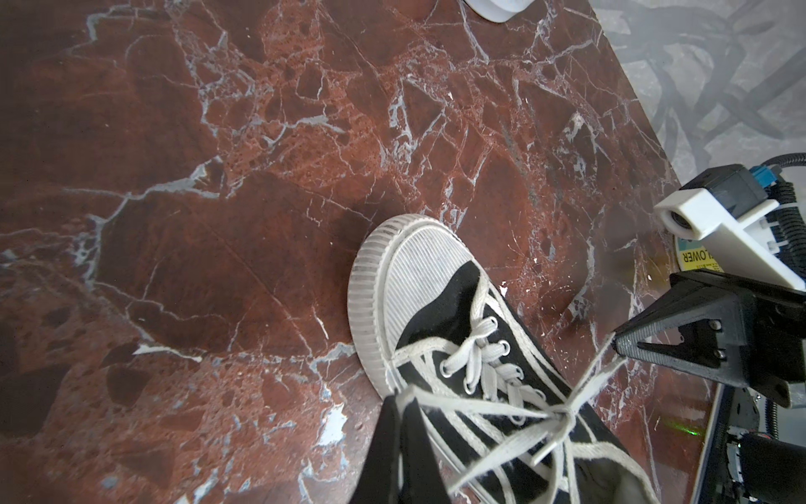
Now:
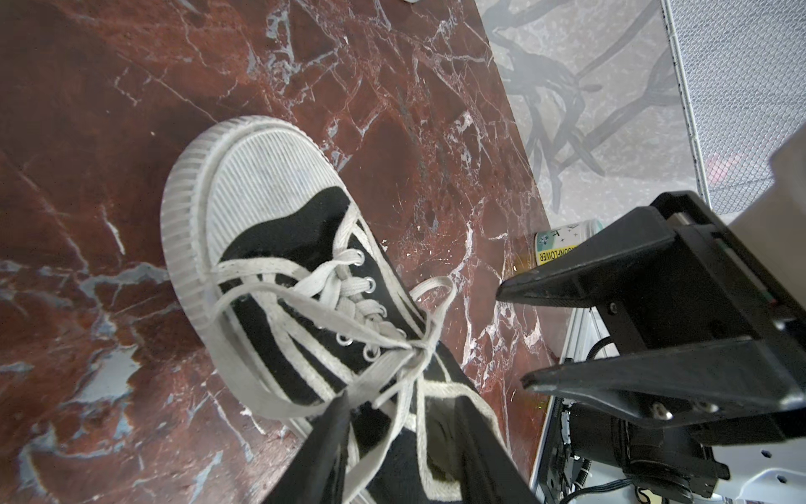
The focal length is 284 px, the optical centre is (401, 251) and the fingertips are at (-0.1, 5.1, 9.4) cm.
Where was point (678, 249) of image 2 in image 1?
out of view
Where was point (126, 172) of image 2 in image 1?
[321, 277]
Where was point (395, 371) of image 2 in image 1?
[542, 436]
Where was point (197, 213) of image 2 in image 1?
[377, 315]
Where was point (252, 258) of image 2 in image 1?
[415, 342]
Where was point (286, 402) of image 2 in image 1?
[454, 458]
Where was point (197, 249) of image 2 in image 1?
[380, 342]
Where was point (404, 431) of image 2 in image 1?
[559, 492]
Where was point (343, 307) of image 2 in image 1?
[486, 374]
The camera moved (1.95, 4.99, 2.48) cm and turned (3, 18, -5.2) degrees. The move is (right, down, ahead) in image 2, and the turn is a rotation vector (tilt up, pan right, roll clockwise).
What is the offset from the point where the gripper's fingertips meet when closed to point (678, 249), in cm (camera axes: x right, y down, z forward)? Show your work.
Same point in image 1: out of view, so can't triangulate
Depth ≈ 12.9 cm
Right of the camera = (x - centre x) · depth / focal length = (678 - 401) · 12.9 / 284 = 12.6 cm
Down from the camera = (y - centre y) · depth / focal length = (249 - 251) · 12.9 / 284 = -0.1 cm
Offset = (right, down, depth) - fingertips = (12.6, -0.1, 12.9) - (-0.1, 5.1, 9.4) = (12.7, -5.2, 3.5) cm
Is that point where the fingertips would close? no
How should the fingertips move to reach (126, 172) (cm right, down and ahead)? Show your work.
Same point in image 1: (321, 277)
Lens distortion: small
With the camera's turn undone = (321, 277) rotated by (-3, -18, 5.2) degrees = (207, 284)
Parallax in y = 284 - 172 = 112 px
Pixels from centre = 284 - 251 = 33 px
Depth = (focal length · move down - pixels from centre · move ahead) / parallax = (284 · 4.99 - 33 · 2.48) / 112 = (1417.16 - 81.84) / 112 = 1335.32 / 112 = 11.9 cm
Right of the camera ≈ -11.6 cm
Down from the camera ≈ -3.1 cm
Offset = (right, down, depth) - fingertips = (-11.6, -3.1, 11.9) - (-0.1, 5.1, 9.4) = (-11.5, -8.2, 2.5) cm
Is that point where the fingertips would close? no
